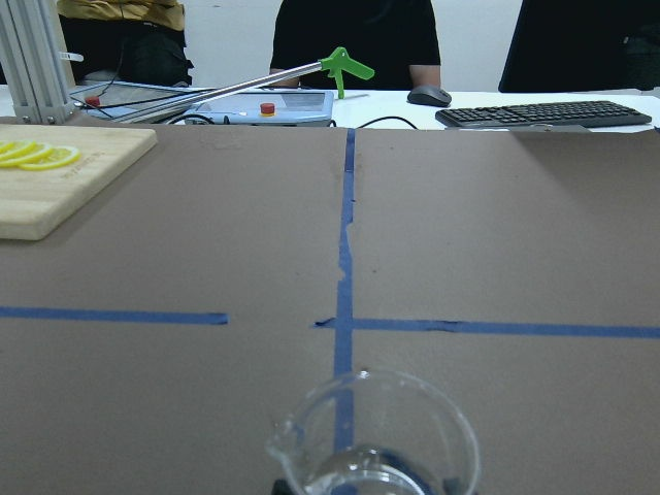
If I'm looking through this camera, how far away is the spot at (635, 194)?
18.2 in.
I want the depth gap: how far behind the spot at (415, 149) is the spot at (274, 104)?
17.9 in.
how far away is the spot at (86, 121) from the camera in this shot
24.4 in.
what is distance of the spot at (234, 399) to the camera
9.5 in.
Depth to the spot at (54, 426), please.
8.9 in.
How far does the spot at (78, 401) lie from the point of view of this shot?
9.4 in.
